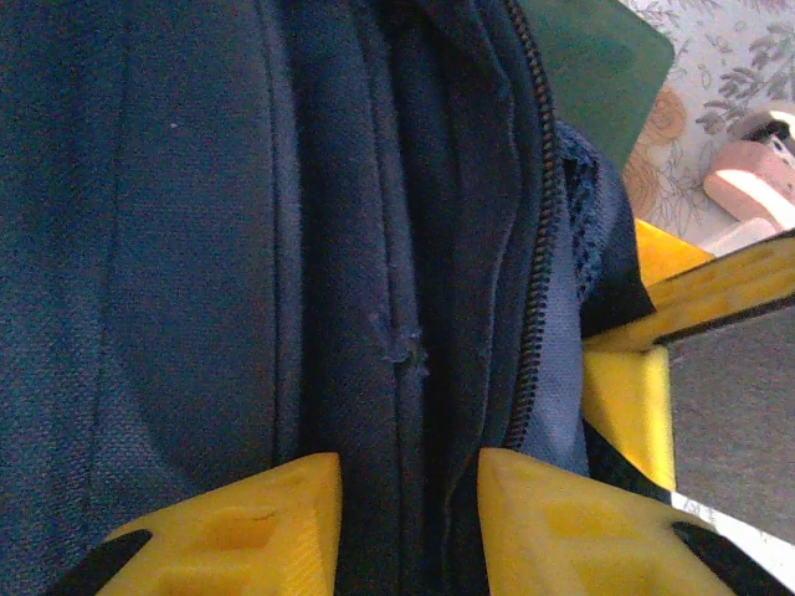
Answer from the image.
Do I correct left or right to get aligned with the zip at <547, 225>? Right
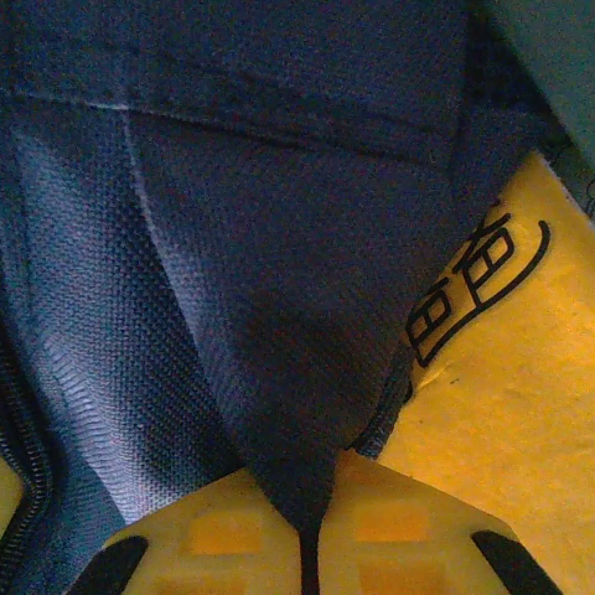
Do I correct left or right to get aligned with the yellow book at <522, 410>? Right
